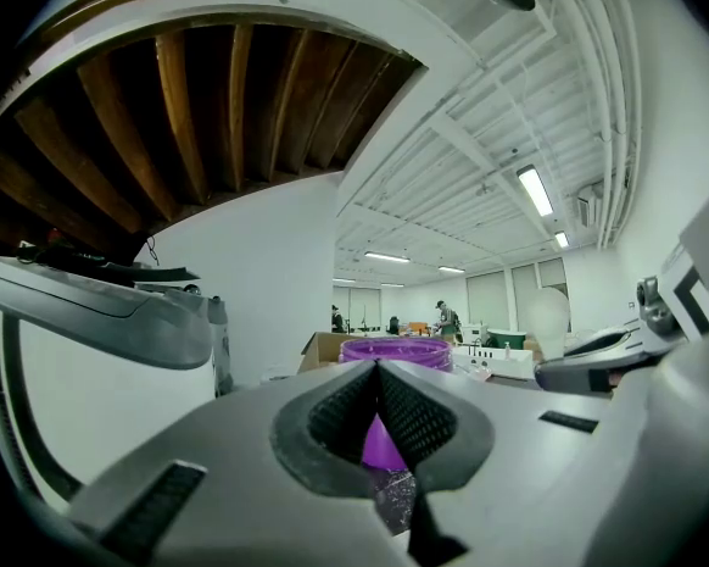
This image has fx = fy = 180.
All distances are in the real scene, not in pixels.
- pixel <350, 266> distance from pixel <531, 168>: 3.957 m
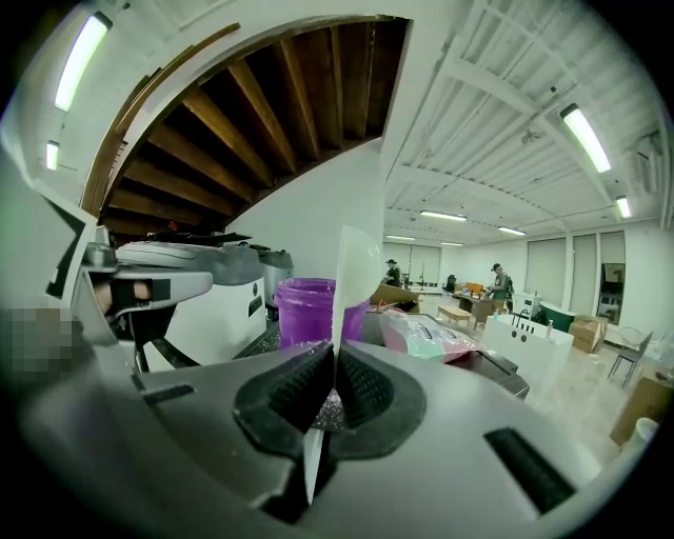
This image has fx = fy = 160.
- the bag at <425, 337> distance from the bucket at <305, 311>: 0.250 m
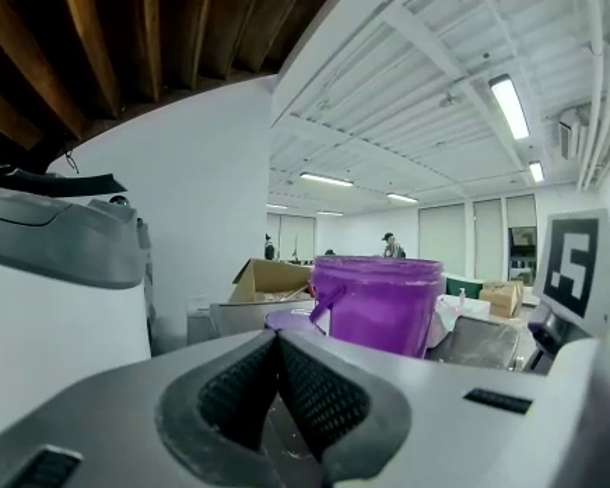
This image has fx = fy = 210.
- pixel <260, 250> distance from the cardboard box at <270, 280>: 0.591 m
